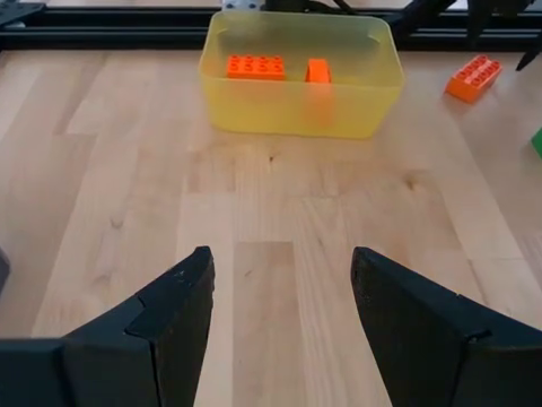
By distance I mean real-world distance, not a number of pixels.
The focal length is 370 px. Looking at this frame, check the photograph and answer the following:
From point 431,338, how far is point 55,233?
11.85 inches

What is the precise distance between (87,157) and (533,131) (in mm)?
455

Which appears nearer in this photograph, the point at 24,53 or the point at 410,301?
the point at 410,301

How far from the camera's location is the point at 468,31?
39.1 centimetres

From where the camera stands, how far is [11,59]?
1.399ft

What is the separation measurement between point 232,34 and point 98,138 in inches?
7.13

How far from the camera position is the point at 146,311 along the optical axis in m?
0.07

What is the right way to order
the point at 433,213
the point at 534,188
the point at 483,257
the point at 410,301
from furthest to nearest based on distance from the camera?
the point at 534,188 → the point at 433,213 → the point at 483,257 → the point at 410,301

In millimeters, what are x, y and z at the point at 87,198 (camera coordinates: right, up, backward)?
(-161, 4, -310)

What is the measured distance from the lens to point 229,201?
31.8 cm

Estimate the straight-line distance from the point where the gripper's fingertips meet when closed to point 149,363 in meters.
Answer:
0.06

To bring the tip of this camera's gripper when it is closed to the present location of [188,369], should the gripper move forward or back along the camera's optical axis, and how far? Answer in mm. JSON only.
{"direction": "back", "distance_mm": 32}

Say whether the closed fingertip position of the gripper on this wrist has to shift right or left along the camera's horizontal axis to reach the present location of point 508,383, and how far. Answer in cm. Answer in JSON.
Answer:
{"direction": "right", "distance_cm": 2.9}

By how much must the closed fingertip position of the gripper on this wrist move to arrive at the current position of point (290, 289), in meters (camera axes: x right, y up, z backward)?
(0.011, -0.044, -0.163)

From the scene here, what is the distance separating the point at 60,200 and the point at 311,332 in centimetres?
23.7

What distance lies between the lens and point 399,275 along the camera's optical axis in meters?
0.09

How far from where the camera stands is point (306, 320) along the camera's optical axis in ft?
0.85

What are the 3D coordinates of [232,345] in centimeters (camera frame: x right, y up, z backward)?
(-2.7, -9.6, -24.5)

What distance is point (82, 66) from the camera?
426 mm

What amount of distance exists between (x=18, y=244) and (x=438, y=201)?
35.6cm

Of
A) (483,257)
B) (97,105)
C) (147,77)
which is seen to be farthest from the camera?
(147,77)

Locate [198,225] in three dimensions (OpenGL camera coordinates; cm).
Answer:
(-6.1, -1.8, -30.1)

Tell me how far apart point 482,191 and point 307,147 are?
6.46 inches

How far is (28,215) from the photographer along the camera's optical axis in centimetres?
29.6

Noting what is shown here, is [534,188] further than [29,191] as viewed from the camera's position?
Yes

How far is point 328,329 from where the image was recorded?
0.842 feet

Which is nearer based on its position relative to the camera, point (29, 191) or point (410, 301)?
point (410, 301)
